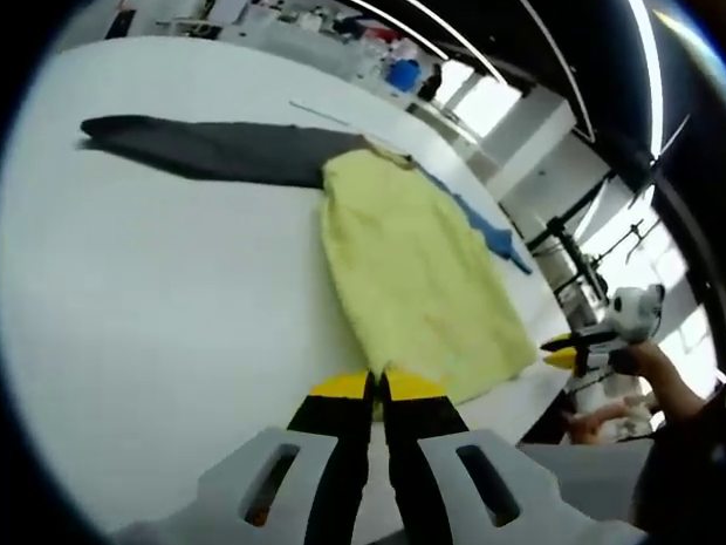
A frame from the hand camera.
I'd like the distance from the camera to the surface at (509, 171). I need it in centimeters.
=> 346.2
Estimate depth: the surface at (280, 302). I need it in centimeters.
=> 15.8
How far into the scene is the surface at (442, 339), counting from the camera, in centimeters?
=> 21.0
If I'm looking through this camera, how far away is the surface at (486, 111), in centimeters?
=> 399.9
Check whether the distance from the camera to the surface at (412, 302) is below 10 centimetres.
=> Nope.
